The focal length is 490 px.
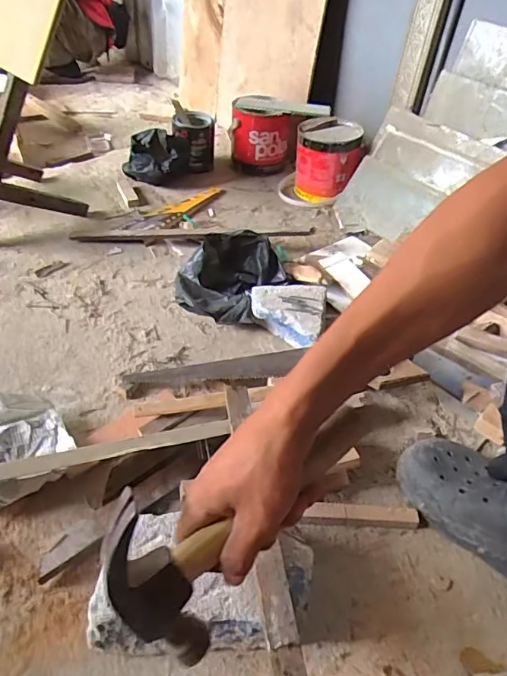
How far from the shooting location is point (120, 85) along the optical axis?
5.748ft

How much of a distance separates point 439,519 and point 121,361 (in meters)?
0.496

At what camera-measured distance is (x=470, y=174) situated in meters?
0.986

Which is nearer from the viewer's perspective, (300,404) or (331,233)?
(300,404)

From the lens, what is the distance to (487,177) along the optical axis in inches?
12.97

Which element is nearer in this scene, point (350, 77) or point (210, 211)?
point (210, 211)

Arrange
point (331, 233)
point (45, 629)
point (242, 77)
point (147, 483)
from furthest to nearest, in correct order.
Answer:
point (242, 77) → point (331, 233) → point (147, 483) → point (45, 629)

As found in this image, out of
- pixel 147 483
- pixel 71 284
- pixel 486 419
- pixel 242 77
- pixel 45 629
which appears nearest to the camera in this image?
pixel 45 629

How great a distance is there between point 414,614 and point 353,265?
60.8cm

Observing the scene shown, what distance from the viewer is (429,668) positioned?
0.500 meters

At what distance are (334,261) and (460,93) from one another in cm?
44.7

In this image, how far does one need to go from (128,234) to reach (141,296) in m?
0.173

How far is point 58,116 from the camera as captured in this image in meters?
1.445

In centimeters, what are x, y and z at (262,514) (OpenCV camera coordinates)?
(0.6, 11.4, 32.1)

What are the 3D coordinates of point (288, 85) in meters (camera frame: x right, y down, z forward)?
(0.094, -0.676, 1.295)

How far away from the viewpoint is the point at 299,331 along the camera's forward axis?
0.762 m

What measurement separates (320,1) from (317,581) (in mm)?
1279

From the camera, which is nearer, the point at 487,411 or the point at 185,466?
the point at 185,466

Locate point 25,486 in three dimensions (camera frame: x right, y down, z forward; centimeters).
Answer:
(-26.5, 17.2, 57.9)

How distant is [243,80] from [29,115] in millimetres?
679

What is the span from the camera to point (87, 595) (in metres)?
0.531

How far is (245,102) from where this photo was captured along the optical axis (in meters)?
1.184

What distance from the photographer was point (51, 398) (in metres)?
0.713
